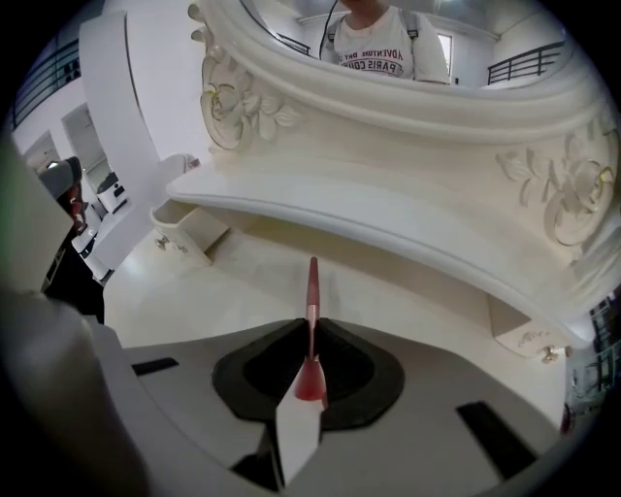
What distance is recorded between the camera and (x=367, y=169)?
0.514 ft

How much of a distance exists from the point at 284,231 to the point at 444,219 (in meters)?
0.201

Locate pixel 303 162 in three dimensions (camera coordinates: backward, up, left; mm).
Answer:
(-178, 113, 13)

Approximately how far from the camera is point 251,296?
0.530 ft

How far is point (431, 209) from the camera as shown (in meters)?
0.105

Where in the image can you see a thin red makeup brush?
[311, 290]

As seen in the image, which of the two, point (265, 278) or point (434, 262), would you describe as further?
point (265, 278)

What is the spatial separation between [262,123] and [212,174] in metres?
0.107

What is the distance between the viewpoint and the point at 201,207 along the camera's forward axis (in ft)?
0.537

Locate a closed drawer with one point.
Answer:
[524,330]

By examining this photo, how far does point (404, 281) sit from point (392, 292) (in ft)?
0.077

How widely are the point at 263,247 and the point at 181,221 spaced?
0.115 meters

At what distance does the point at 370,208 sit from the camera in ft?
0.341

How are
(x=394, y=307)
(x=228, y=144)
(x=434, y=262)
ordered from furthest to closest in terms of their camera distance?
1. (x=228, y=144)
2. (x=394, y=307)
3. (x=434, y=262)

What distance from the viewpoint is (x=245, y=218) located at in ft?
0.774

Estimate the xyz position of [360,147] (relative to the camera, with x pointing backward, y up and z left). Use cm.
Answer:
(-14.5, 11.6, -5.5)

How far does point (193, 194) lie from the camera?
0.146 m

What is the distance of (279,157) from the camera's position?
203 millimetres

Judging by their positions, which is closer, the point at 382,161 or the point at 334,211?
the point at 334,211
